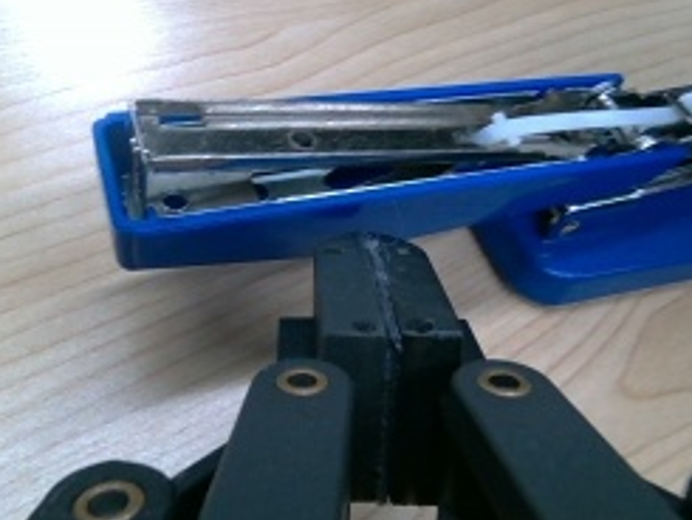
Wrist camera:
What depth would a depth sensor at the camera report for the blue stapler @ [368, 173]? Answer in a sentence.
It's 101 mm away.
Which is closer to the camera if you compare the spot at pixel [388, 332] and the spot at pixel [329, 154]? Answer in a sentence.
It looks like the spot at pixel [388, 332] is nearer.
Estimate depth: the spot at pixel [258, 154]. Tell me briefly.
89 mm.
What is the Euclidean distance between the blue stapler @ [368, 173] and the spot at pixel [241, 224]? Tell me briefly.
Looks like 24 mm.
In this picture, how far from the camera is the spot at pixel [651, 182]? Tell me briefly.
136 mm or so.
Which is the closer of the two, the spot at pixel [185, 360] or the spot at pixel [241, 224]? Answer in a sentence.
The spot at pixel [241, 224] is nearer the lens.
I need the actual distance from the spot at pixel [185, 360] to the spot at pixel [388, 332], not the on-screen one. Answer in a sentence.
It's about 63 mm.
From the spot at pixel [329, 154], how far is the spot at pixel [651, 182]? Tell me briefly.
About 79 mm, straight-line.
